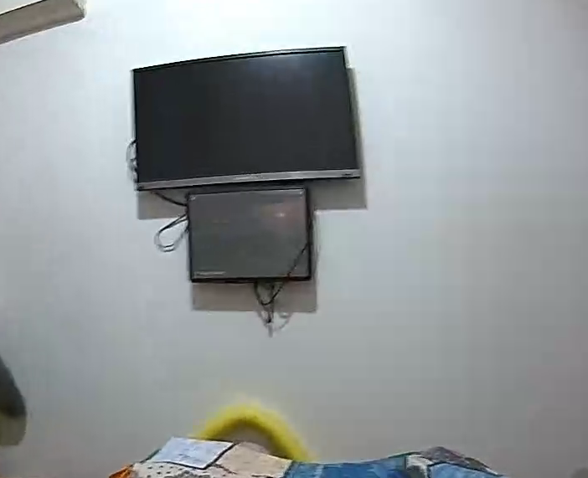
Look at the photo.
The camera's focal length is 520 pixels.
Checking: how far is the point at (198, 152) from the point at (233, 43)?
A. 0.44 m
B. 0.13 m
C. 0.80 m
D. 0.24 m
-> A
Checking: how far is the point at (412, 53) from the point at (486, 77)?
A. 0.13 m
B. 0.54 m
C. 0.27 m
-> C
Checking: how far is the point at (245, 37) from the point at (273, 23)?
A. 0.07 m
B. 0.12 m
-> B
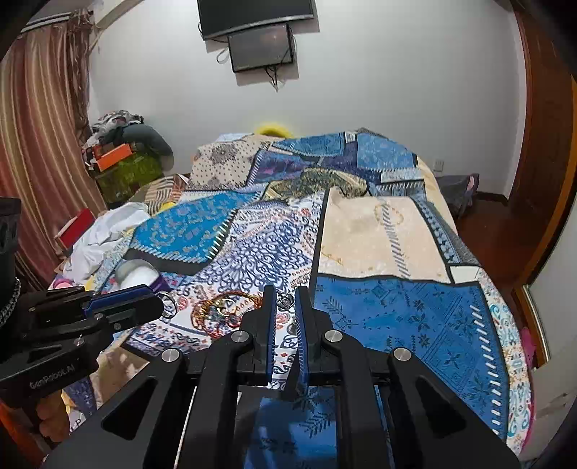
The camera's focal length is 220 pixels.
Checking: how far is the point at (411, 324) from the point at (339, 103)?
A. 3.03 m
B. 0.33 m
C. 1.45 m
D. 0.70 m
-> C
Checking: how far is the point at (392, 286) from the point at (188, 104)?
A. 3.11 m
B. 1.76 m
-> B
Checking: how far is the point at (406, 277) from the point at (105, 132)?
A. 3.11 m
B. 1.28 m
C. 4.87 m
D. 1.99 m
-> D
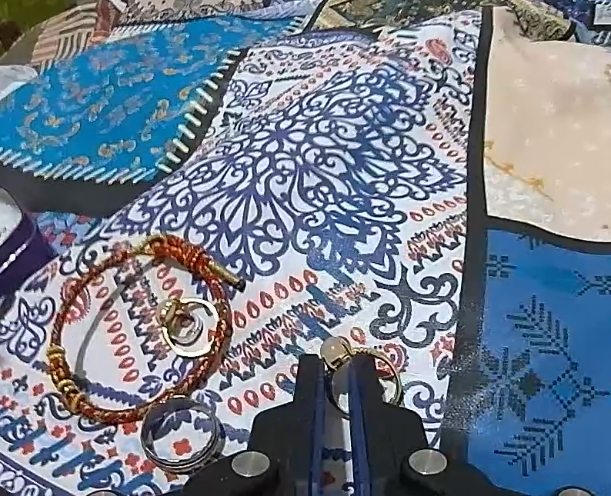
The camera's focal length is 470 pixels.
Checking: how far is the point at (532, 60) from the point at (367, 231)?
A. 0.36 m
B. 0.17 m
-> B
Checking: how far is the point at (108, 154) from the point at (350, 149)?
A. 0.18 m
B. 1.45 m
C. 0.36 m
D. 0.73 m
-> A
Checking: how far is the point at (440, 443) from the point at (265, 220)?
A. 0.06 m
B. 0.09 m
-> B
